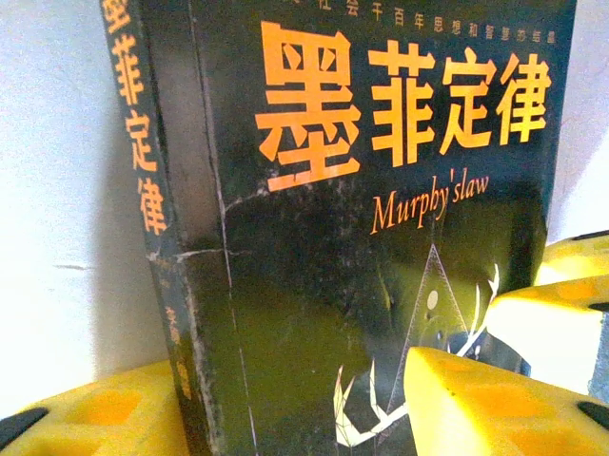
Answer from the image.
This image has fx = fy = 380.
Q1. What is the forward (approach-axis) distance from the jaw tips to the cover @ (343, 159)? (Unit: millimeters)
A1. 10mm.

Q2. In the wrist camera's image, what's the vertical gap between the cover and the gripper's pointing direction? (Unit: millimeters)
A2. 50mm up.

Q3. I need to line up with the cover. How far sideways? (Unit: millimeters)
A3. 7mm right.

